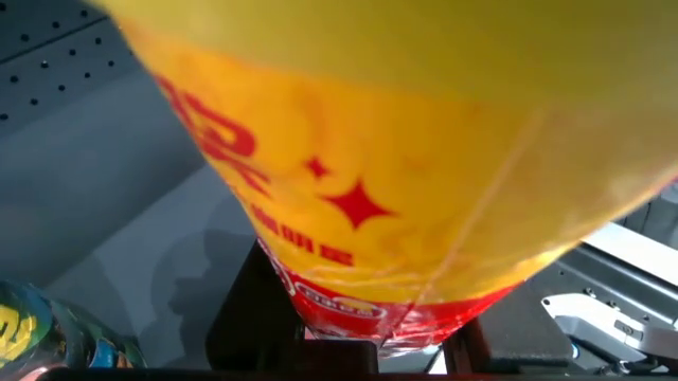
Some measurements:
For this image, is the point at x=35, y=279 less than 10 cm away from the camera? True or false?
False
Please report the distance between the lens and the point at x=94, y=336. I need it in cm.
Around 15.7 cm
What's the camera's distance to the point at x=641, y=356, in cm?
Around 35.9 cm
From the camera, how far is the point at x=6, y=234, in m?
Around 0.243 m
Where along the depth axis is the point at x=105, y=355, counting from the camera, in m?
Around 0.160 m
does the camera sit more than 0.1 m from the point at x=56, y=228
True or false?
True
